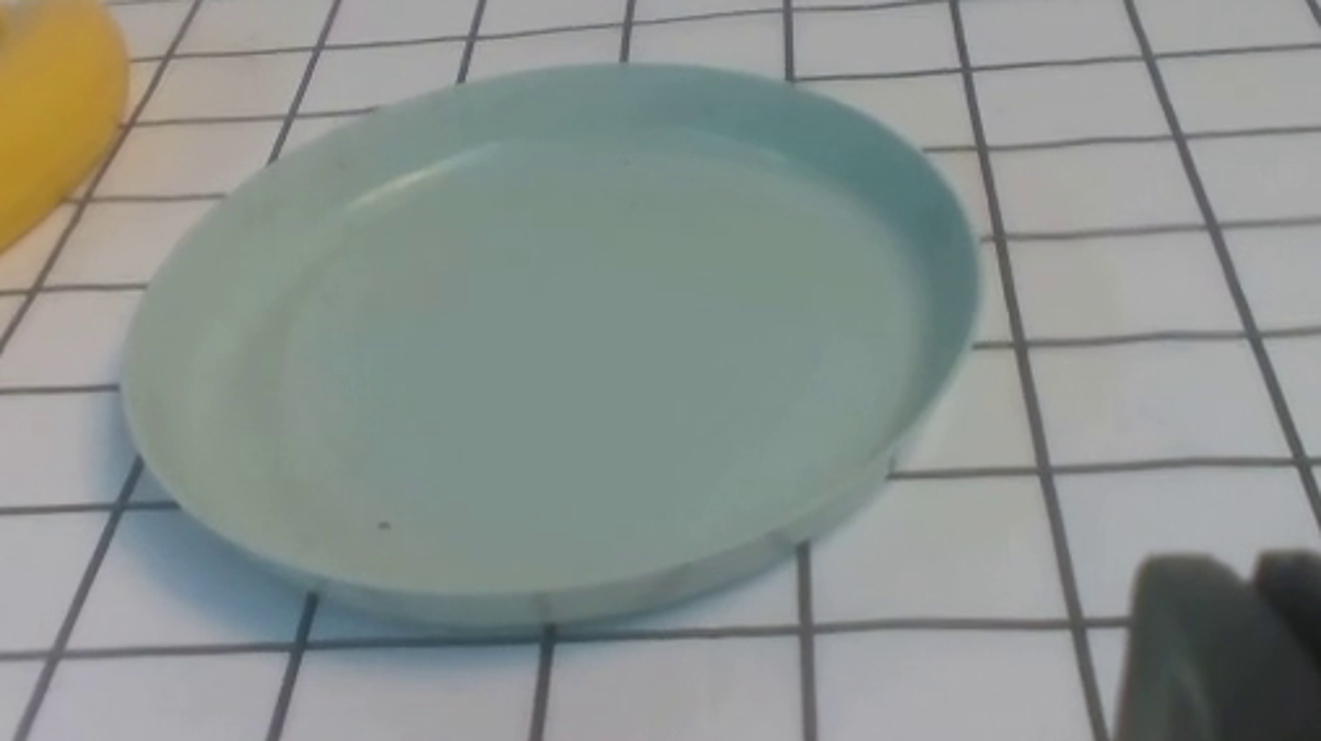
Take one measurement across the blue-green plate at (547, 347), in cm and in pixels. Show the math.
True span ≈ 18.6 cm
Edges: (129, 418), (978, 277)
Span in pixels = √((978 - 129)² + (418 - 277)²) = 861 px
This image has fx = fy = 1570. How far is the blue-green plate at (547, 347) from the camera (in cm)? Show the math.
Distance = focal length · true span / span in pixels = 1570 · 18.6 / 861 = 33.9 cm
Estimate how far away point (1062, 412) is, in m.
0.336
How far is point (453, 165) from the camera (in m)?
0.419
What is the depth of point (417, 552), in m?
0.320
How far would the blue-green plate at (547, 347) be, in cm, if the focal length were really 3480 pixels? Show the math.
Distance = focal length · true span / span in pixels = 3480 · 18.6 / 861 = 75.2 cm
